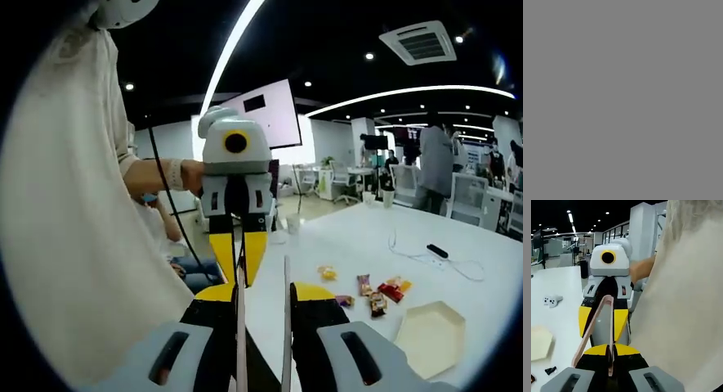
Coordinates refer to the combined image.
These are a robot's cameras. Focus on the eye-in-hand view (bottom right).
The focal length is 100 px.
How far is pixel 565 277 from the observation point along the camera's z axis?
985mm

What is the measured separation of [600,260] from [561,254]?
5021mm

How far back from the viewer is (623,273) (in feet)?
0.64

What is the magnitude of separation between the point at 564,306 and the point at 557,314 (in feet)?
0.30

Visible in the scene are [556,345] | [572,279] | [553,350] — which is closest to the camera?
[553,350]

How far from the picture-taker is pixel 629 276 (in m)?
0.20

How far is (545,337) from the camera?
301 millimetres

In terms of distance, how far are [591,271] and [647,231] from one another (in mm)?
2369

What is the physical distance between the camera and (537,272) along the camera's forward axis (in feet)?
3.58

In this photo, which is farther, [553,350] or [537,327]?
[537,327]

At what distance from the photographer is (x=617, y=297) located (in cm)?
16.4

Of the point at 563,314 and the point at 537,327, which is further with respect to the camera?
the point at 563,314

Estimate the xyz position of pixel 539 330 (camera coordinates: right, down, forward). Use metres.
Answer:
(-0.407, 0.166, 0.313)

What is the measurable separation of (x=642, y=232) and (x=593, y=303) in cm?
239.5

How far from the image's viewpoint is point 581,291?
0.74 metres

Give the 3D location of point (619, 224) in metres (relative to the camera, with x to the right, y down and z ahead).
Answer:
(-0.206, -3.551, 4.042)

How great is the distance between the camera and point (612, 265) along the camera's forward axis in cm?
18.1
